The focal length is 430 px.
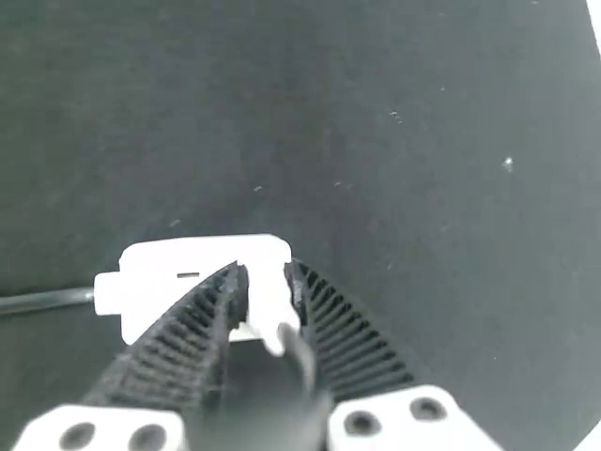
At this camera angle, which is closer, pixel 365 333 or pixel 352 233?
pixel 365 333

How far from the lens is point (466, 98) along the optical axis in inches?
8.84

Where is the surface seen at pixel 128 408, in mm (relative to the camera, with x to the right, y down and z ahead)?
(-31, 35, 79)

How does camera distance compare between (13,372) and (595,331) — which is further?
(595,331)

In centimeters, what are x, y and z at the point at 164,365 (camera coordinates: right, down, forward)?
(-2.7, 3.0, 8.9)

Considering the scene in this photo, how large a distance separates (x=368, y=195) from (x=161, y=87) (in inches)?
3.79

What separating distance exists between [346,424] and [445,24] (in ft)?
0.693

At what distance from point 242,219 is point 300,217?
25mm

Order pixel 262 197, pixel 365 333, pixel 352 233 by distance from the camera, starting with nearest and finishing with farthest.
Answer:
pixel 365 333 → pixel 262 197 → pixel 352 233

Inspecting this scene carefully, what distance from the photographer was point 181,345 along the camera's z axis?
0.094m

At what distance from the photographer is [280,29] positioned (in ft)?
0.575

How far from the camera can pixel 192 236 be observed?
152 millimetres

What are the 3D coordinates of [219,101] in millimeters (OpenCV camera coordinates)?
(-28, -44, 159)

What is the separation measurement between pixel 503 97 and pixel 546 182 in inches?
2.24

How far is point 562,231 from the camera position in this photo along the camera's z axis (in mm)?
254

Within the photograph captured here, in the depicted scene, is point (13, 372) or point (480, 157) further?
point (480, 157)

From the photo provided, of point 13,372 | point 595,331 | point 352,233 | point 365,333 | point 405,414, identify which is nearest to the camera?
point 405,414

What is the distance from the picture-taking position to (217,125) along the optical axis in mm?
156

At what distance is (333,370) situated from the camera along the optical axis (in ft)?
0.298

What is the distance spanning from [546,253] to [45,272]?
0.247 meters

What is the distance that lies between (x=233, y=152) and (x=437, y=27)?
134mm

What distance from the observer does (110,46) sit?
14.3cm

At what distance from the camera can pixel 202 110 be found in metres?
0.153
